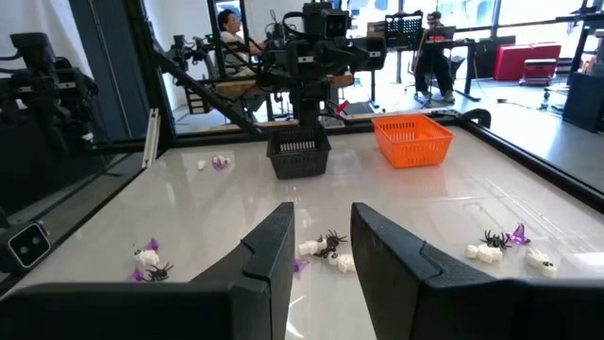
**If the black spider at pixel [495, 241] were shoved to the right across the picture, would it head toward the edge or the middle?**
the edge

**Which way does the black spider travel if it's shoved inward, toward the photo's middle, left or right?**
left

